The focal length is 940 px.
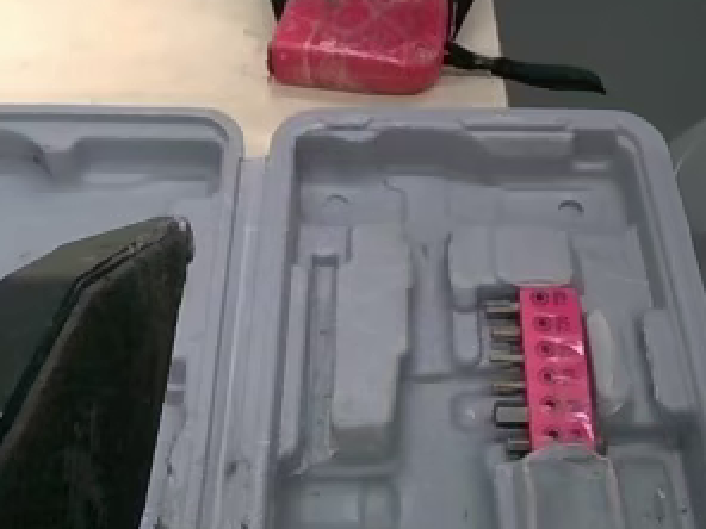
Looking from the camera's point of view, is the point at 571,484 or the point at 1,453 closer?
the point at 1,453

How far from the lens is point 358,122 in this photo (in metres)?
0.283

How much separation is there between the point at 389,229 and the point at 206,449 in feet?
0.261

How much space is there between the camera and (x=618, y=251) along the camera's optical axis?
0.894 ft

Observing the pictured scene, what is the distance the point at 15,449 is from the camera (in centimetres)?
6.4

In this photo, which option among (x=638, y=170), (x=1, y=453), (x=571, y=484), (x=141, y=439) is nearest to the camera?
(x=1, y=453)

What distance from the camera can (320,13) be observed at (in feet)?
1.100

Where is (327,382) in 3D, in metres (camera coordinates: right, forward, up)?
(-0.006, 0.252, -0.030)

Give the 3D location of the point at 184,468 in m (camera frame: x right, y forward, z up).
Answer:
(-0.038, 0.230, -0.047)

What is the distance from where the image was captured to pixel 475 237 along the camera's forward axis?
0.266 metres

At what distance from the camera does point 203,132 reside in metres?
0.288

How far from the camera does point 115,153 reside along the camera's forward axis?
0.961 ft

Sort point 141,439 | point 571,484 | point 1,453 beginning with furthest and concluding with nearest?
point 571,484, point 141,439, point 1,453

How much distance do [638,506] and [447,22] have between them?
0.183m

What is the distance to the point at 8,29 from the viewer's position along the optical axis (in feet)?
1.187

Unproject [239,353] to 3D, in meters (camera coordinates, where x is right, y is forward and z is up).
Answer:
(-0.028, 0.244, -0.022)

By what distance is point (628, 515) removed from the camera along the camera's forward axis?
234 millimetres

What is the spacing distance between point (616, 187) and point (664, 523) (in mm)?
105

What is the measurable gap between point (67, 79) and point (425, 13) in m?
0.133

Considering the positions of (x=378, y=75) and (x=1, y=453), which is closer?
(x=1, y=453)

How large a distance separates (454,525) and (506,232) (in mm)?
81

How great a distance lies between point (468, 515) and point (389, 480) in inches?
0.83

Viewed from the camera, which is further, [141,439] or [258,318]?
[258,318]
